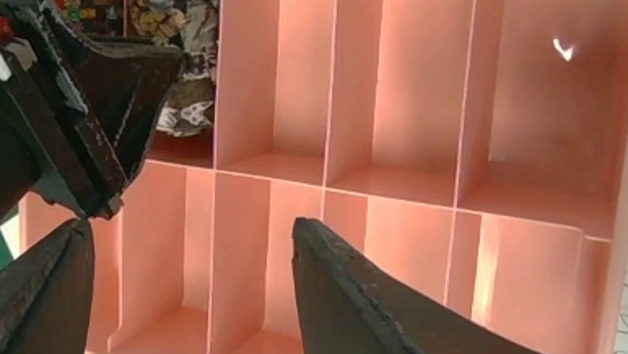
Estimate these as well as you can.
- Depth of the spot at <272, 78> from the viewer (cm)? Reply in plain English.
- Approximately 39.7 centimetres.
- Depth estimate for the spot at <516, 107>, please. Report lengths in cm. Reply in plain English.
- That's 35.9 centimetres.
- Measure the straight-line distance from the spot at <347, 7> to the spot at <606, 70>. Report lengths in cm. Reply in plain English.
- I get 11.9 centimetres.
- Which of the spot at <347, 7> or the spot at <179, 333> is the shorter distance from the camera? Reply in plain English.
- The spot at <347, 7> is nearer.
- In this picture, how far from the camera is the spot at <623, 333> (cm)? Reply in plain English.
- Depth: 36.2 centimetres.
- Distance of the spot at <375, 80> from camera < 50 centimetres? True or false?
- true
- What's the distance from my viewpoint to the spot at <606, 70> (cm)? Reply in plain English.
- Depth: 34.0 centimetres.
